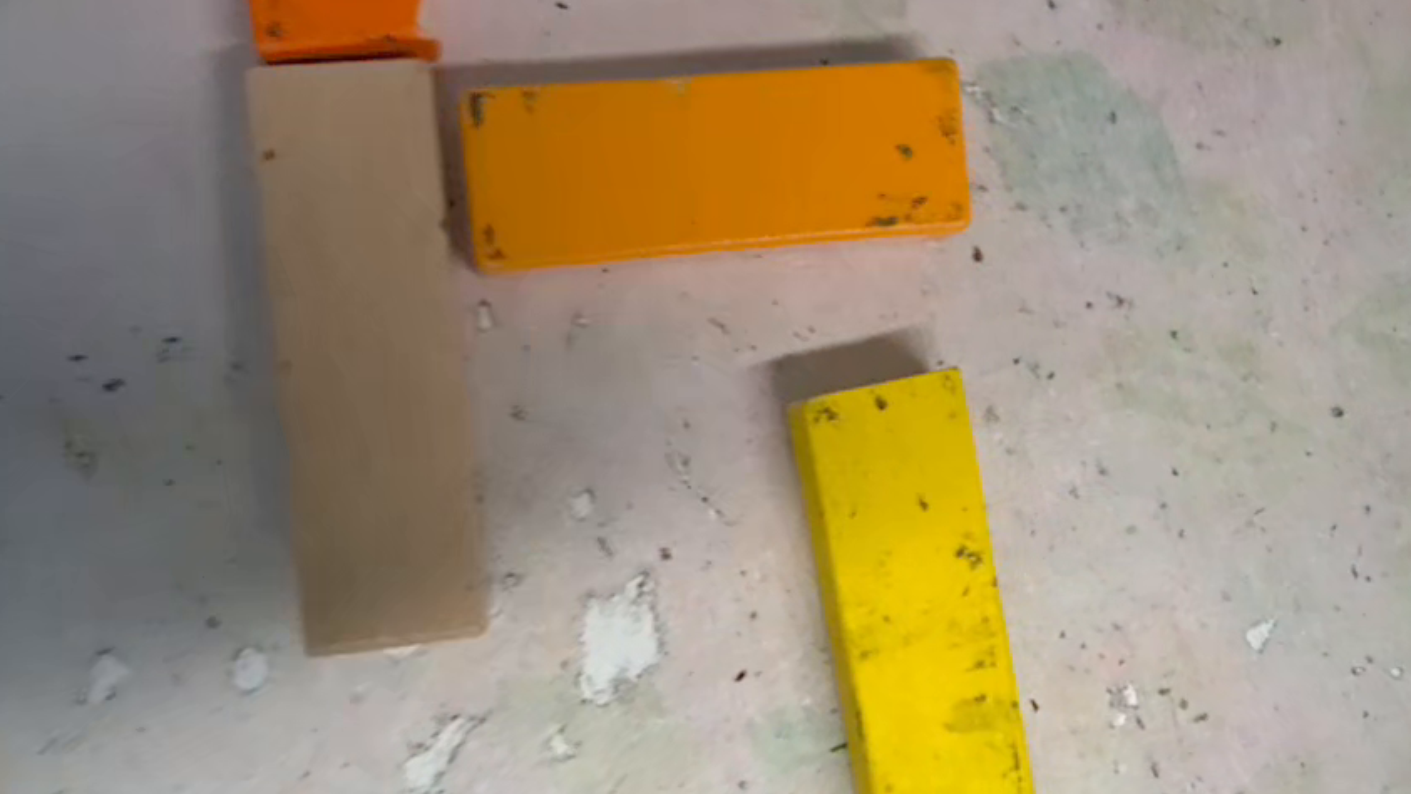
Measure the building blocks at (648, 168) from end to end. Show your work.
Physical size ≈ 8.7 cm
Endpoints: (461, 182), (965, 145)
Size in pixels = √((965 - 461)² + (182 - 145)²) = 505 px
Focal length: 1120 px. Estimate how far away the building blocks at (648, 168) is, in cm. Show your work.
Depth = focal length · physical size / size in pixels = 1120 · 8.7 / 505 = 19.3 cm
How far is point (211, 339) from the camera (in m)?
0.189
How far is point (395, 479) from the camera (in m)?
0.182
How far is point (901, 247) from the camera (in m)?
0.210
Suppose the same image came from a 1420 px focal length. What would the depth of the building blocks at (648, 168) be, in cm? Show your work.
Depth = focal length · physical size / size in pixels = 1420 · 8.7 / 505 = 24.5 cm
